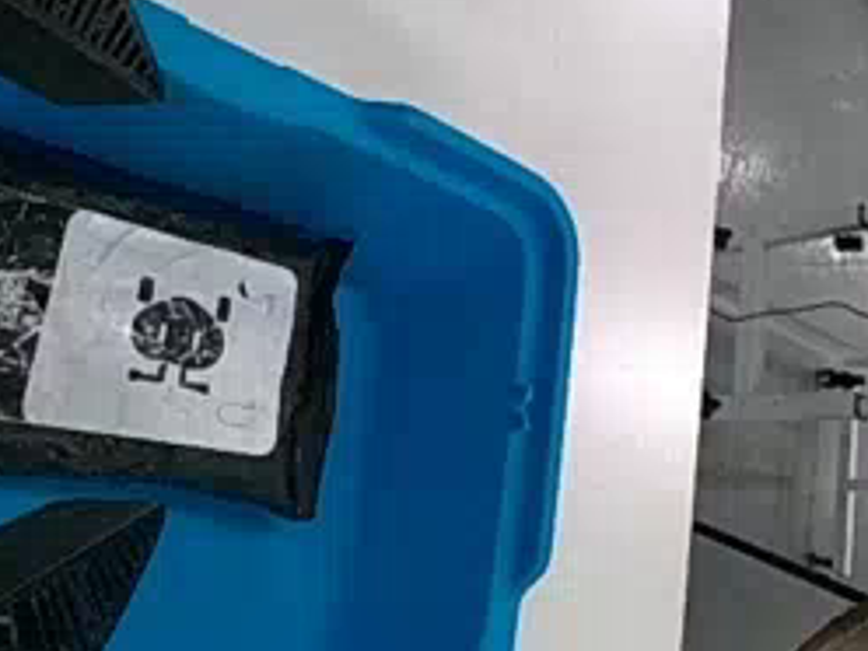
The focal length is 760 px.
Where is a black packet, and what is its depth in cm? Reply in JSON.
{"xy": [71, 320], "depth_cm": 19.0}
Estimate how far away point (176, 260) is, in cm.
20.8
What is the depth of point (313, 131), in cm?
19.8
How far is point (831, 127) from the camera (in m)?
2.213
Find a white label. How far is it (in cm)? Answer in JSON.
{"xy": [162, 344], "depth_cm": 20.2}
